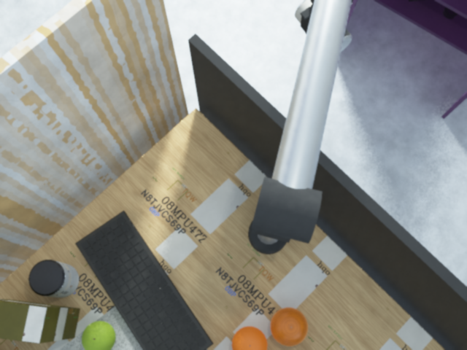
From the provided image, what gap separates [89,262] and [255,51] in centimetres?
129.8

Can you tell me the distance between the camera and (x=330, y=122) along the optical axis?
209.6cm

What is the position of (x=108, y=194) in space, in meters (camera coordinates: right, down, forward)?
(-0.292, 0.045, 1.224)

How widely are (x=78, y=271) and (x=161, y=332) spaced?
0.768 feet

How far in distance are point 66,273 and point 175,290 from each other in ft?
0.769

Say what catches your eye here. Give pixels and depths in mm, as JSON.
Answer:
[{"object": "can", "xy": [53, 278], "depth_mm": 1066}]

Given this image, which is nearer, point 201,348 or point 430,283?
point 430,283

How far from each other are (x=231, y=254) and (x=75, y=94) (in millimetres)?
496

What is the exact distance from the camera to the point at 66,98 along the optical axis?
0.920 meters

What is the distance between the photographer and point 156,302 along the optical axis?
1146mm

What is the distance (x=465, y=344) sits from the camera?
1057mm

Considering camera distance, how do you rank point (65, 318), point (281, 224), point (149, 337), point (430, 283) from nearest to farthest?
point (281, 224)
point (430, 283)
point (65, 318)
point (149, 337)

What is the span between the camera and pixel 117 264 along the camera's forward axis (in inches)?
45.84

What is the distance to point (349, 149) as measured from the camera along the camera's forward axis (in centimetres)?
206.7

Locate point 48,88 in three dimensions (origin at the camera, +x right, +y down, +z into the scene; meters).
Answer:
(-0.302, -0.141, 0.859)

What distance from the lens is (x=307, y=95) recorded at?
69.7cm

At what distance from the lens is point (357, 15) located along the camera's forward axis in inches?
87.33

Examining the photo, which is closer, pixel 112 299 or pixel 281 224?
pixel 281 224
